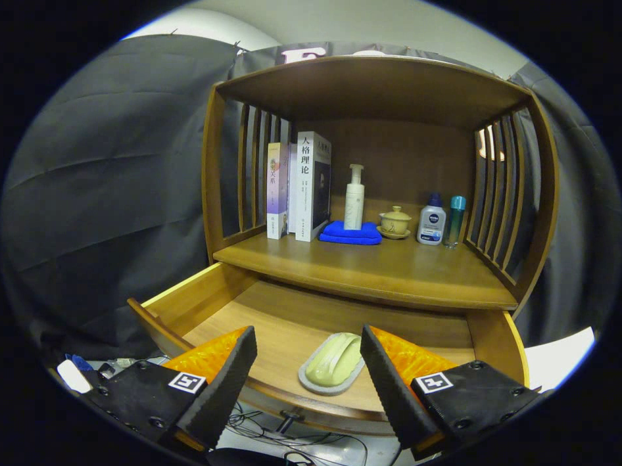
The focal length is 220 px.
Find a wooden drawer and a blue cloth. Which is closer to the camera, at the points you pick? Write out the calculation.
Wooden drawer: at (227, 298), depth ≈ 40.6 cm
Blue cloth: at (353, 237), depth ≈ 46.0 cm
Comparison: 40.6 < 46.0
Closer: wooden drawer
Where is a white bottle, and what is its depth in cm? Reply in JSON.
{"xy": [353, 211], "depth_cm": 50.4}
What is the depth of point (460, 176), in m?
0.457
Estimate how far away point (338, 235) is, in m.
0.468
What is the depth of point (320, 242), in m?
0.467
